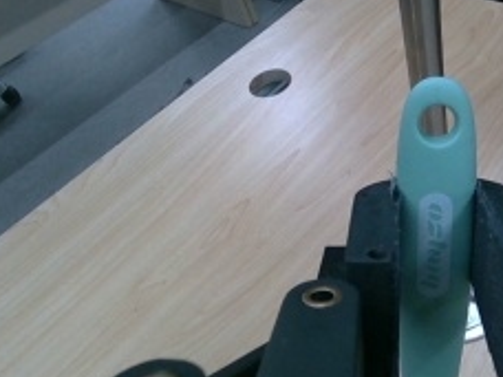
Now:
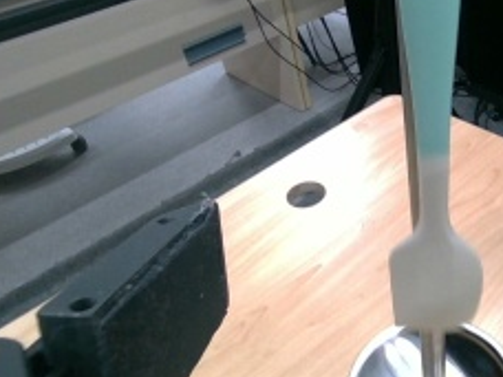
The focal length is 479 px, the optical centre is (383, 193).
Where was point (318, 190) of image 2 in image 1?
[282, 78]
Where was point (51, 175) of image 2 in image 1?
out of view
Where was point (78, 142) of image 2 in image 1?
[8, 93]
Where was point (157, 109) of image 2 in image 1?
[90, 46]
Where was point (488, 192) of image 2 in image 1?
[467, 52]
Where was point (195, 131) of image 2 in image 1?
[137, 64]
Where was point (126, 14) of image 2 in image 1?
out of view
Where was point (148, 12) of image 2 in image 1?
out of view
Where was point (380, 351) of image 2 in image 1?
hidden
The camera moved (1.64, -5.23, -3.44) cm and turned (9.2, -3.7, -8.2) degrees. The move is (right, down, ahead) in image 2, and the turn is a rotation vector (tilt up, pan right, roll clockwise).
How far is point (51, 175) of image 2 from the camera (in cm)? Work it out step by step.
In image 1: out of view, so can't triangulate
Depth by eye ≈ 170.6 cm
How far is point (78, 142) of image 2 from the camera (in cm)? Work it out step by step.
In image 1: (8, 93)
Lens distortion: too large to triangulate
Depth by eye ≈ 178.4 cm
